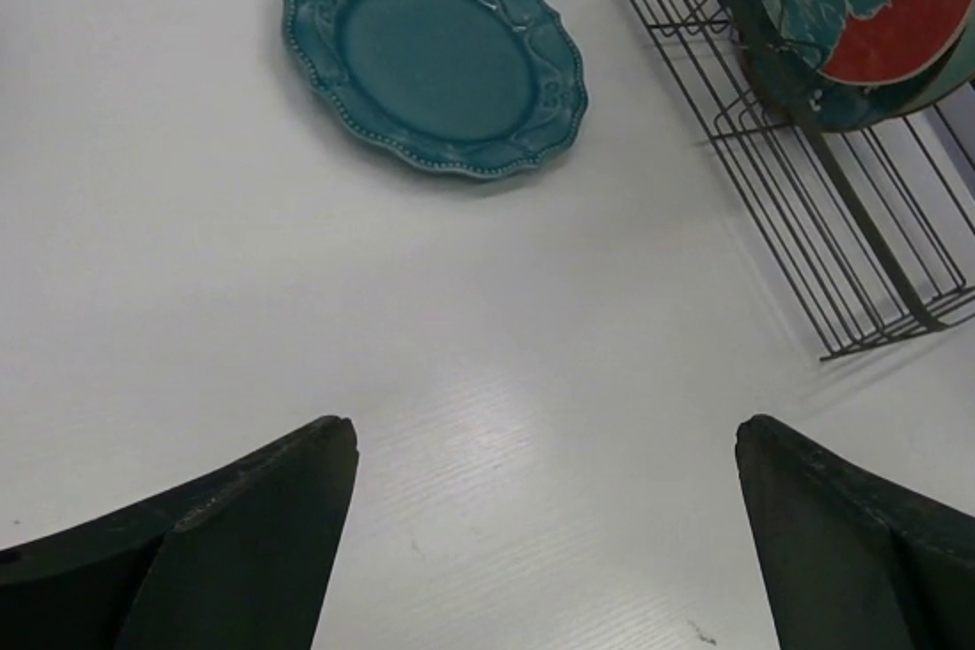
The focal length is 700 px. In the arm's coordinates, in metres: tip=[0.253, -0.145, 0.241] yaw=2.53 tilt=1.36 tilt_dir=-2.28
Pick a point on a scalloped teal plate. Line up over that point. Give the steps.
Scalloped teal plate: at (439, 57)
Spot straight below the gripper: (367, 569)
Offset right in the picture: about 0.005 m
Offset up in the picture: about 0.331 m
Picture right, in the arm's axes = (cos(yaw), sin(yaw)) = (cos(2.53), sin(2.53)) = (-0.819, 0.574)
Picture up, in the arm's axes = (-sin(yaw), cos(yaw)) = (-0.574, -0.819)
Move = offset right * picture right + offset up * picture up = 0.005 * (-0.819, 0.574) + 0.331 * (-0.574, -0.819) = (-0.194, -0.268) m
New position = tip + move = (0.253, -0.145) + (-0.194, -0.268) = (0.059, -0.413) m
Length of the move = sqrt((-0.194)^2 + (-0.268)^2) = 0.331 m
Lined up before moving (within 0.02 m)? 0.331 >= 0.02, so no
